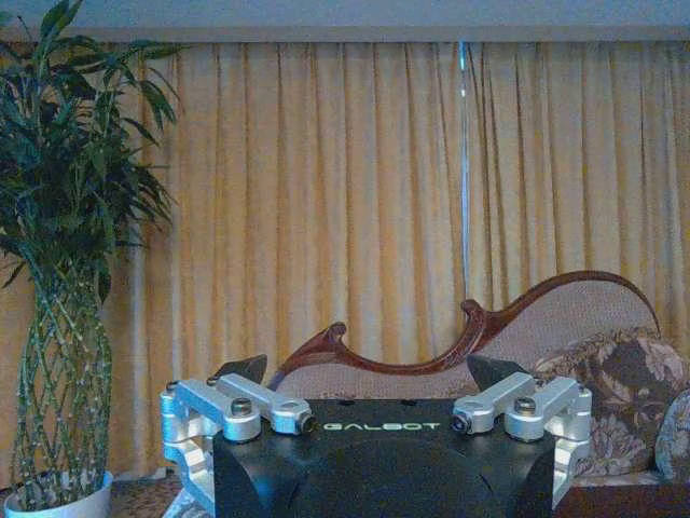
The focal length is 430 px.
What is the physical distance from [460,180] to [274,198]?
100.5cm

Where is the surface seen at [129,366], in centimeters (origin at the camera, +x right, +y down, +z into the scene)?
(-112.4, 52.7, 218.2)

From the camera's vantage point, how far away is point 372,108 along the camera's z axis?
2.28 meters

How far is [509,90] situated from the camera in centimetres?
234.4

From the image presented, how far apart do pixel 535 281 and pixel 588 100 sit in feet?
3.47

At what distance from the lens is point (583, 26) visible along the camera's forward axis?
2.07 meters

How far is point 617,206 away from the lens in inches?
92.53

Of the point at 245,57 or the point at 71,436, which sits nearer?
the point at 71,436

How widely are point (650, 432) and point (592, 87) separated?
1.86 metres

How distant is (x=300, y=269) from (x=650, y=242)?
1962 millimetres

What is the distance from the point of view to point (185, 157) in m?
2.23

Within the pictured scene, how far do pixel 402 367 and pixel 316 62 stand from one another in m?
1.65

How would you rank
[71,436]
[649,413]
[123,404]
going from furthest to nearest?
1. [123,404]
2. [71,436]
3. [649,413]

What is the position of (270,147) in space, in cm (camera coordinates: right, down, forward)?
(-41.0, -62.4, 225.8)

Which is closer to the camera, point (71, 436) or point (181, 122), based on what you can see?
point (71, 436)

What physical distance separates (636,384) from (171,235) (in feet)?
7.04

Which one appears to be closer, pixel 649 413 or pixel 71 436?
pixel 649 413

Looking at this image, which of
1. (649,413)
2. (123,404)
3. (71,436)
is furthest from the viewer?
(123,404)

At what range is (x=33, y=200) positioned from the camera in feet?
4.63

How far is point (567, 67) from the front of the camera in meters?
2.36

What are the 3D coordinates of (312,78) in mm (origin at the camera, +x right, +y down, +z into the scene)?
(-188, -1002, 2275)

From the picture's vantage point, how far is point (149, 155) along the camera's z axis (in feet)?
7.29

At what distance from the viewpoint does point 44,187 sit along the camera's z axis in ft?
4.70
